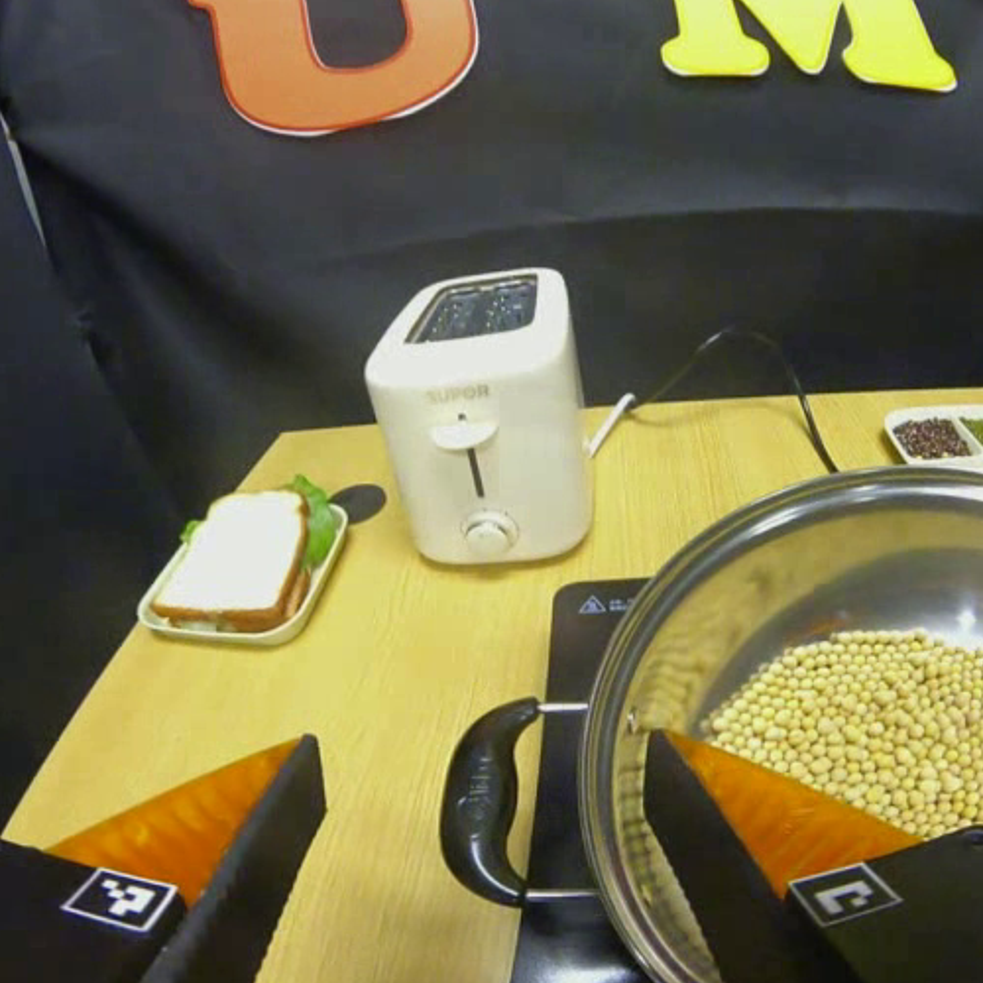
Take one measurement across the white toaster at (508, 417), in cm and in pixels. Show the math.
Real size ~ 11.6 cm
Edges: (381, 434), (584, 408)
Size in the image = sqrt((584 - 381)**2 + (434 - 408)**2) = 205 px
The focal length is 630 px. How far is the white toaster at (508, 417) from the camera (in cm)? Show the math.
Distance from the camera = focal length * real size / size in the image = 630 * 11.6 / 205 = 35.6 cm
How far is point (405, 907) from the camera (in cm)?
21.0
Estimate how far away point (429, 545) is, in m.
0.400
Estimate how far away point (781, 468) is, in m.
0.448
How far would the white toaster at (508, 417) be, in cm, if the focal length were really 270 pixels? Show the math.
Distance from the camera = focal length * real size / size in the image = 270 * 11.6 / 205 = 15.3 cm
